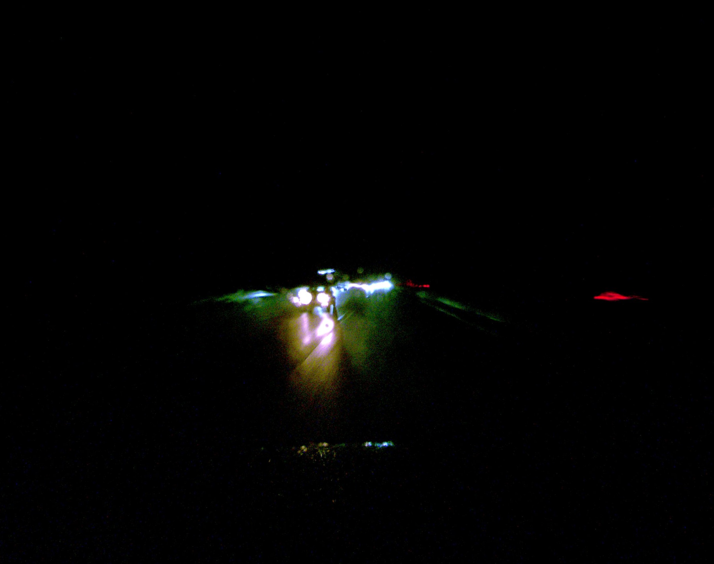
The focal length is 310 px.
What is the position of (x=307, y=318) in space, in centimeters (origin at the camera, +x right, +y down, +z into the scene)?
(-232, 175, 1465)

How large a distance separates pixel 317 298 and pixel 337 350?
10.9 metres

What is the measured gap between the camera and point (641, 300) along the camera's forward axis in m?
17.9

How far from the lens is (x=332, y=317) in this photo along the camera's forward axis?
14760mm

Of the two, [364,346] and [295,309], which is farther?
[295,309]

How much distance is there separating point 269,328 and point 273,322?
169cm

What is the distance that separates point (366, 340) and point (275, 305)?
1700 cm

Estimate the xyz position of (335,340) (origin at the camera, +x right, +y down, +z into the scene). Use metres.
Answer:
(-0.62, 1.70, 8.95)

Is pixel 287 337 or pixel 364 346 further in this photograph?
pixel 287 337

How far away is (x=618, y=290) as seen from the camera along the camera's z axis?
135 ft

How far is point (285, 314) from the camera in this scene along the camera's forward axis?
685 inches

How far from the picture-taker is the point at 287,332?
1085cm

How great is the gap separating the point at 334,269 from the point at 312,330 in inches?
1285

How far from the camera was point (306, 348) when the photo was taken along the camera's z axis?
810cm

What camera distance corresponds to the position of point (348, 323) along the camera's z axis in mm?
12516

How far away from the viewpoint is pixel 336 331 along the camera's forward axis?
35.1 ft

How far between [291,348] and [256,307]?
648 inches

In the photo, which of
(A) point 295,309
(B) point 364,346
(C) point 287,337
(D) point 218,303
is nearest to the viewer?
(B) point 364,346

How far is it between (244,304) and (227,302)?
8.43 ft

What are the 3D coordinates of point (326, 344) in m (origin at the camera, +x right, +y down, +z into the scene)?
(-0.84, 1.72, 8.53)

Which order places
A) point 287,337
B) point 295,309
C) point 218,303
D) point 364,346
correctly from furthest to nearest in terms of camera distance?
point 218,303 → point 295,309 → point 287,337 → point 364,346

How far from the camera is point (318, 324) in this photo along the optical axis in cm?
1253

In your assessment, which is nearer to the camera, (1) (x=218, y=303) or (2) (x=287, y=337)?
(2) (x=287, y=337)
